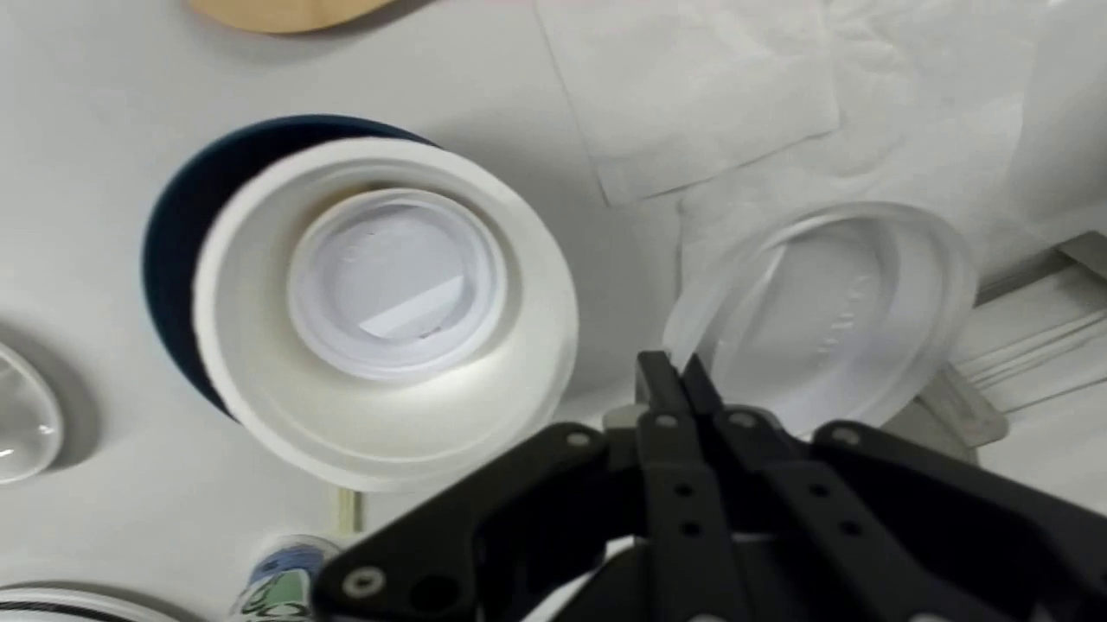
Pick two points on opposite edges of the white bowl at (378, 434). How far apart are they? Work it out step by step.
Physical size ≈ 15.0 cm
Edges: (227, 404), (537, 218)
Size in pixels = √((537 − 227)² + (404 − 218)²) = 362 px
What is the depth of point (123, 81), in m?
0.289
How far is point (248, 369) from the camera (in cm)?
26.9
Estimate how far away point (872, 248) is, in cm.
17.4
